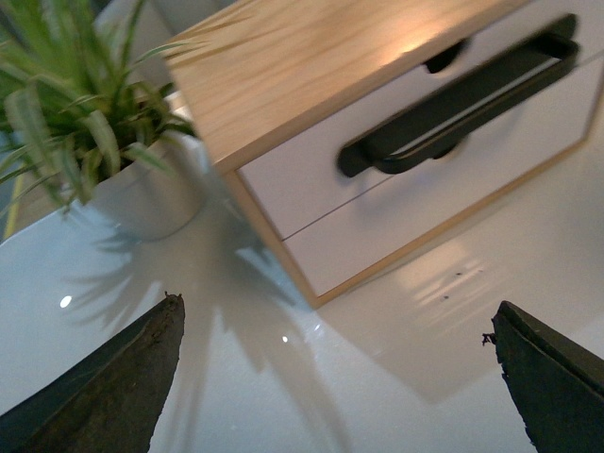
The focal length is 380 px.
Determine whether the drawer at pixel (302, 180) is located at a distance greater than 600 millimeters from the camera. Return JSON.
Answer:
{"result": false}
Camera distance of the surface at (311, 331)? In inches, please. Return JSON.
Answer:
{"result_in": 15.1}
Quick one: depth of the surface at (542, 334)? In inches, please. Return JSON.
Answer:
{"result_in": 3.3}
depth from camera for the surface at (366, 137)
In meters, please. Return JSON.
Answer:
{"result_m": 0.265}
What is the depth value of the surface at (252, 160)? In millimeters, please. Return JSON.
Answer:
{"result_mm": 245}
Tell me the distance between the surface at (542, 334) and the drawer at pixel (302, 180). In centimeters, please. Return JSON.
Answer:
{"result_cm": 20.4}
